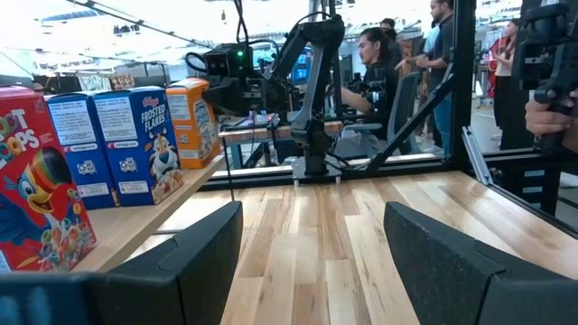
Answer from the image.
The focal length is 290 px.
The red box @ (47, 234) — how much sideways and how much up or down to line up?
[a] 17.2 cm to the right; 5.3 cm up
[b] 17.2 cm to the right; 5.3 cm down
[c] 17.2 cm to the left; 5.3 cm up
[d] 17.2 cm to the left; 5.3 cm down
d
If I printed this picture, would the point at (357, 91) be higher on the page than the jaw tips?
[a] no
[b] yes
b
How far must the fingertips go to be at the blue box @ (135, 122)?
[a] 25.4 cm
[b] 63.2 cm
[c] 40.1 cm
a
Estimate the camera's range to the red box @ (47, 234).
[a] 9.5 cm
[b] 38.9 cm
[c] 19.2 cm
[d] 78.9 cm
c
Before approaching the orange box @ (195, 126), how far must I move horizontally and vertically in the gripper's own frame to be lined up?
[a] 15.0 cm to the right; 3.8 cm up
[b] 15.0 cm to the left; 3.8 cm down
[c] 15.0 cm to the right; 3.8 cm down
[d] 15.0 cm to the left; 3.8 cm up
b
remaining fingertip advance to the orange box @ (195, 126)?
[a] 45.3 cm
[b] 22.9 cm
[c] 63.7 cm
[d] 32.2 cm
d
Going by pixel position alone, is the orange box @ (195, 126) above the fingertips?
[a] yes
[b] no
a
